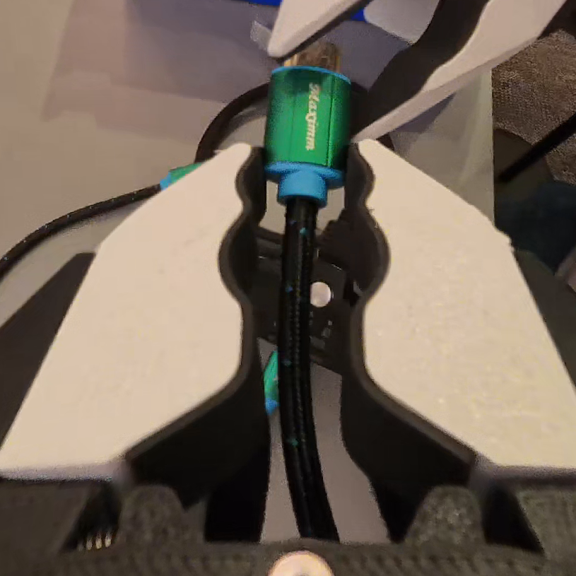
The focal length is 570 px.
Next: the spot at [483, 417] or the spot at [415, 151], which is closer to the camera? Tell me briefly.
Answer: The spot at [483, 417] is in front.
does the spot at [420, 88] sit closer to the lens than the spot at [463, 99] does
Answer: Yes.
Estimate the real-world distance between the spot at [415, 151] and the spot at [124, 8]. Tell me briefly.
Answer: The distance is about 9.3 inches.
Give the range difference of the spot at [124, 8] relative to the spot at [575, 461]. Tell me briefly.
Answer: Around 12.8 inches, I think.
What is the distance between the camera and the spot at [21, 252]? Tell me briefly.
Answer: The camera is 13.6 inches from the spot at [21, 252].
